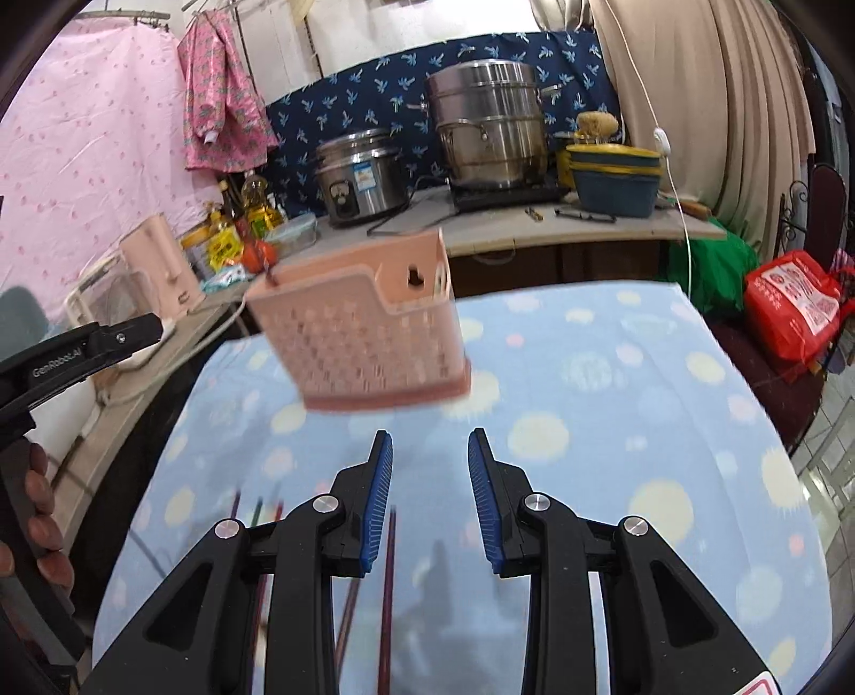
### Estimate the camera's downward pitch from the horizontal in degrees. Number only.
35

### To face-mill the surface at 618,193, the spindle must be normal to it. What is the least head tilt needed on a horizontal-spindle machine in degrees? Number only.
14

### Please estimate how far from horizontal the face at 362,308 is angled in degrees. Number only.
87

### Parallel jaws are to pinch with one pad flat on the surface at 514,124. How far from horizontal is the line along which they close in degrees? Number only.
6

